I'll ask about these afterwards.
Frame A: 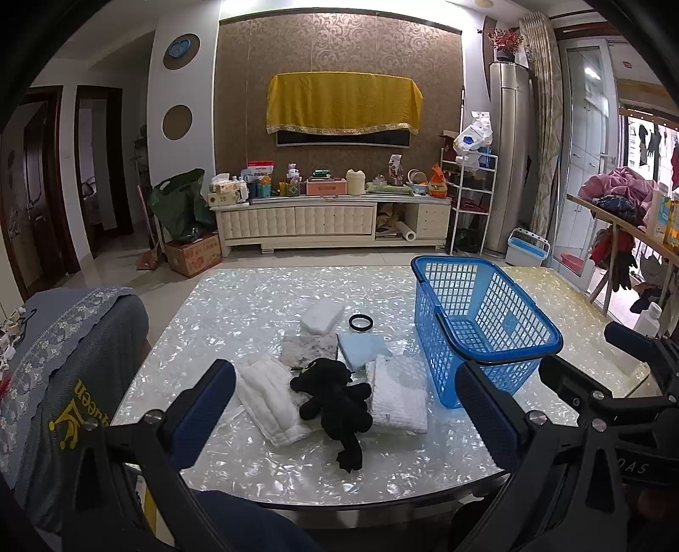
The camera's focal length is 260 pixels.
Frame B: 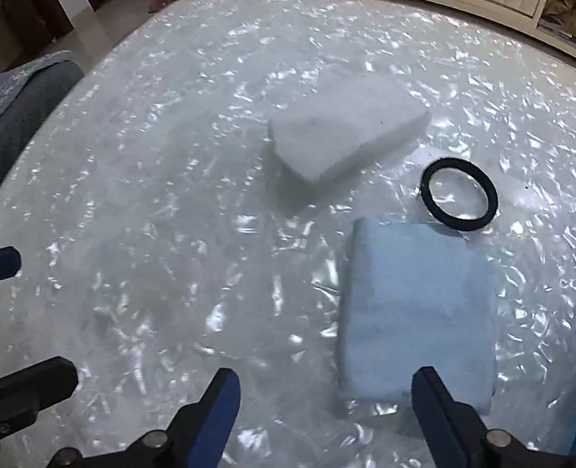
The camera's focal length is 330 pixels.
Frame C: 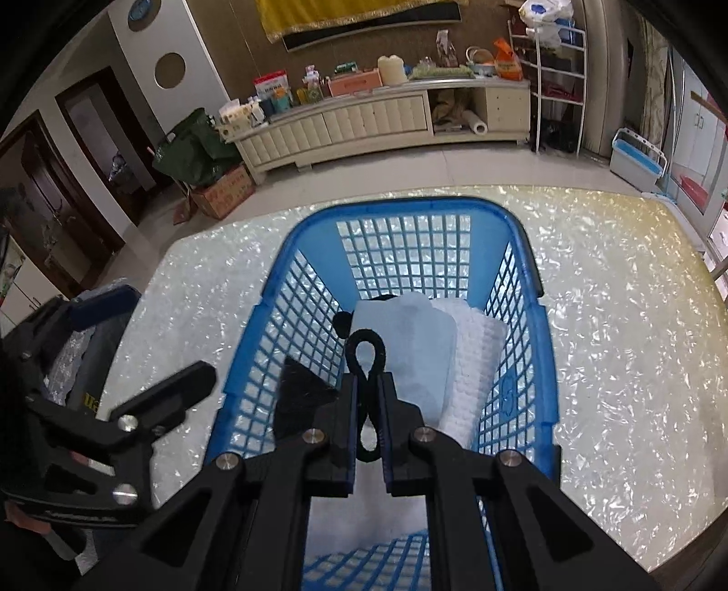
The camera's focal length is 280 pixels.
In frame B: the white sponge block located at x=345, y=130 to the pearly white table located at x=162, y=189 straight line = 117 mm
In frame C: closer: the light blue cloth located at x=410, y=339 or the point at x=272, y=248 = The light blue cloth located at x=410, y=339
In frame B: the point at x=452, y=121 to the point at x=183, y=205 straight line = 181 mm
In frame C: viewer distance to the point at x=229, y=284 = 407 mm
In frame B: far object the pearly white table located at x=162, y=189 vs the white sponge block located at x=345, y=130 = The pearly white table
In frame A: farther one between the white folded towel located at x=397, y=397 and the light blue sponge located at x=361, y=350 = The light blue sponge
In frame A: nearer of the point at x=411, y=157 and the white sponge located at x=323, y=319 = The white sponge located at x=323, y=319
